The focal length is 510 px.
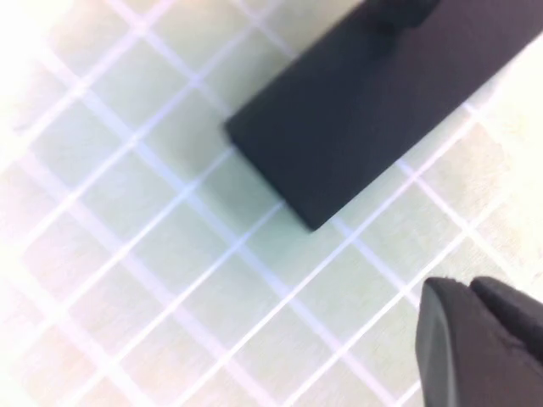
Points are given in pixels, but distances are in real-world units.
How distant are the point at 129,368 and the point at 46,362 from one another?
4.6cm

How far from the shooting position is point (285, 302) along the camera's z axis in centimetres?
28.0

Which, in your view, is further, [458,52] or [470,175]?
[470,175]

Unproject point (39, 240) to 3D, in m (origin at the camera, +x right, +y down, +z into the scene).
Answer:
(-0.126, 0.016, 0.285)

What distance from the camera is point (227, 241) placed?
283 mm

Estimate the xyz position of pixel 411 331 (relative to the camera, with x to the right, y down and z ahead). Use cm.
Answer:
(7.7, 6.5, 27.7)

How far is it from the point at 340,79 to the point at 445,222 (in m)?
0.10

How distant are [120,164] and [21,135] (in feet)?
0.19

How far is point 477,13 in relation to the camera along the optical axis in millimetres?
244

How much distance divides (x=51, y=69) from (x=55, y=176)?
6.0 cm

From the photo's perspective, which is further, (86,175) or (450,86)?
(86,175)

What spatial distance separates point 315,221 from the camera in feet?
0.80

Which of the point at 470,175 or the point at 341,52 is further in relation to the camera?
the point at 470,175

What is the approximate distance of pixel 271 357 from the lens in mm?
278

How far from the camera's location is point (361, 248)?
28.0cm

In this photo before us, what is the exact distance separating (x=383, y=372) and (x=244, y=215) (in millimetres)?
113

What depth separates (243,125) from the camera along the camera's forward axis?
0.800ft

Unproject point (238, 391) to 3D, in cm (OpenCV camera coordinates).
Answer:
(-1.6, 9.8, 27.8)

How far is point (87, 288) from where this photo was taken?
11.14 inches

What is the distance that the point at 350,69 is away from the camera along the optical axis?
0.24m

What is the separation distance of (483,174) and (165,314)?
190mm
